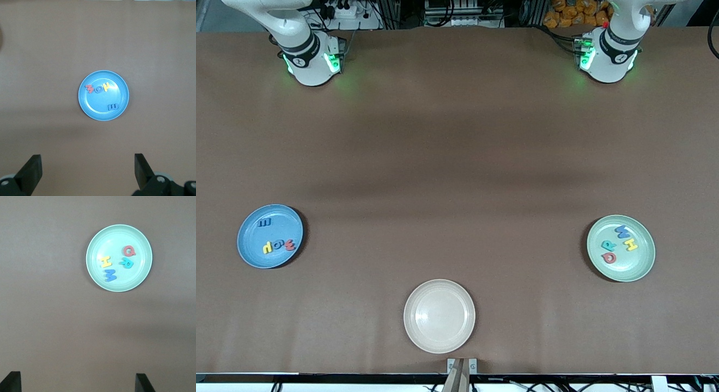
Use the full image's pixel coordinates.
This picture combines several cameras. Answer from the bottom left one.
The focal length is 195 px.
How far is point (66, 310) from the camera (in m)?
0.651
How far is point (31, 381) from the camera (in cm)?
70.4
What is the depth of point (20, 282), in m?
0.639
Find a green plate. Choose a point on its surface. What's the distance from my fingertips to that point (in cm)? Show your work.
Where the fingertips would meet: pixel (78, 382), depth ≈ 16.4 cm
Green plate: pixel (139, 277), depth ≈ 60.5 cm
Forward = object depth − fingertip depth = 60.5 − 16.4 = 44.1 cm
Right of the fingertips ≈ 16.2 cm
Down from the fingertips ≈ -16.2 cm
Total distance = √(forward² + right² + down²) = √(44.1² + 16.2² + (-16.2)²) = 49.7 cm
